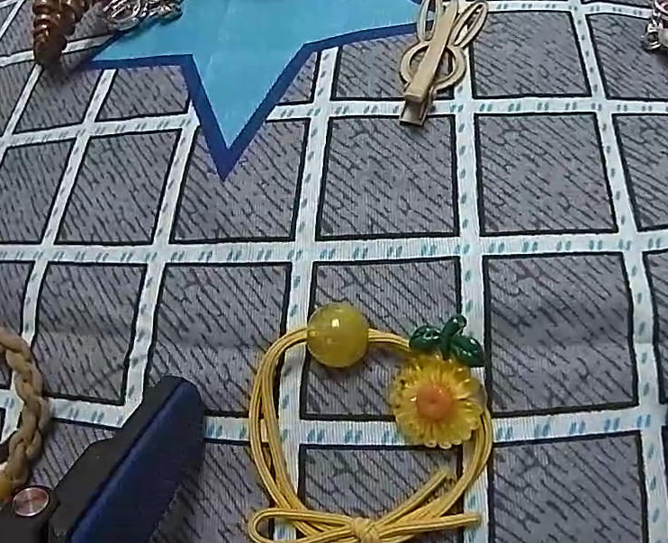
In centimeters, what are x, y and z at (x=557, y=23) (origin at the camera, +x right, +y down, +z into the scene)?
(6.7, -7.7, 14.9)

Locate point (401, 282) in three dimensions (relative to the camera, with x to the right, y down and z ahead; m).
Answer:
(0.015, 0.002, 0.124)

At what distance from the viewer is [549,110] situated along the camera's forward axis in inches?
5.39

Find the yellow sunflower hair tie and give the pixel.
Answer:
(372, 439)

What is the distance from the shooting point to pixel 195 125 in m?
0.15

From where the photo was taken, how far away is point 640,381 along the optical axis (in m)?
0.11

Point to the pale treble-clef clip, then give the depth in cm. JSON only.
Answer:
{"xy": [439, 52], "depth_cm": 14.6}

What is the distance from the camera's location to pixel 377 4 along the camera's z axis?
164 mm

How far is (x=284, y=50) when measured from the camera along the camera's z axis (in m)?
0.16

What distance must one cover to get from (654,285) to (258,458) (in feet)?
0.32

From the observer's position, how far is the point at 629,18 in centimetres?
14.7

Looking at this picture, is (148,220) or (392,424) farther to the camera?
(148,220)

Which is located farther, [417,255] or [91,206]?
[91,206]

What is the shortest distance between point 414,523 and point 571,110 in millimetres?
111

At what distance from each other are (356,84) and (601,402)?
0.346 ft

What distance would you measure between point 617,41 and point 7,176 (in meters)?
0.20

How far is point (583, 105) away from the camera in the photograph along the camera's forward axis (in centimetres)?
13.5

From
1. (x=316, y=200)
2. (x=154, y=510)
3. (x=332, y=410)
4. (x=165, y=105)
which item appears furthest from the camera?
(x=165, y=105)

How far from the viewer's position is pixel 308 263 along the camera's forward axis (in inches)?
5.13
